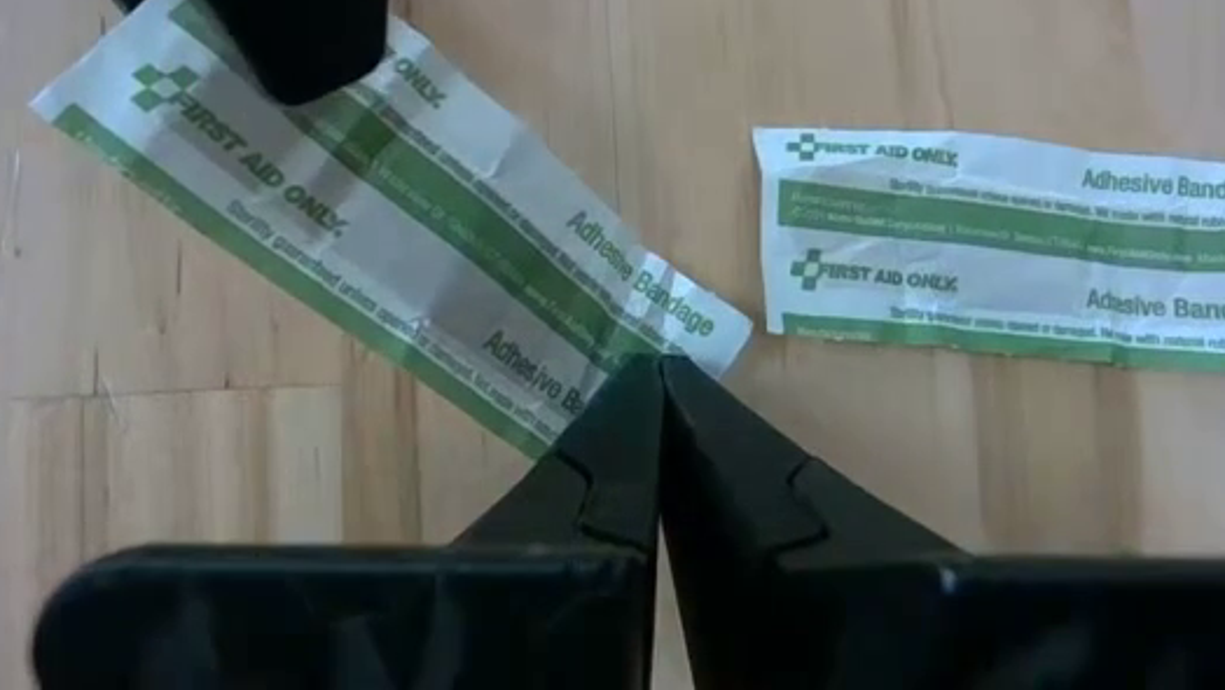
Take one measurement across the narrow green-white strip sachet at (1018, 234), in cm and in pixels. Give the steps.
True size ≈ 3.5 cm
Endpoints: (1007, 355), (1027, 140)
Size in the image = √((1027 − 1007)² + (355 − 140)²) = 216 px
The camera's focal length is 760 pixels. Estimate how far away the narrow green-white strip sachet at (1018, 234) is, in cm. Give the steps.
Distance from the camera = focal length × true size / size in the image = 760 × 3.5 / 216 = 12.3 cm
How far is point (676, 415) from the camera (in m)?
0.087
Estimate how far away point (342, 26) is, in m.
0.089
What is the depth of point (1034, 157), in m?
0.123
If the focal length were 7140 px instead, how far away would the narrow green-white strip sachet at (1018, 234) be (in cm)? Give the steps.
Distance from the camera = focal length × true size / size in the image = 7140 × 3.5 / 216 = 115.7 cm
